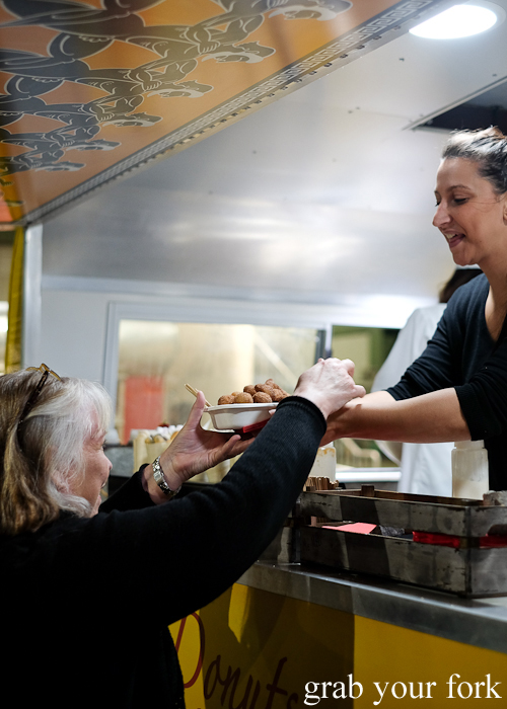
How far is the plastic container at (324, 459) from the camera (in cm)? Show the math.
Edge pixels: (331, 442), (331, 482)
Real size ~ 10.0 cm
Size in pixels = 482 - 442 = 40 px
Focal length ~ 730 px
Distance = focal length * real size / size in pixels = 730 * 10.0 / 40 = 182.5 cm
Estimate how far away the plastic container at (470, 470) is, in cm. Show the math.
Edge pixels: (469, 440), (470, 499)
Real size ~ 12.6 cm
Size in pixels = sqrt((470 - 469)**2 + (499 - 440)**2) = 59 px
Distance = focal length * real size / size in pixels = 730 * 12.6 / 59 = 155.9 cm
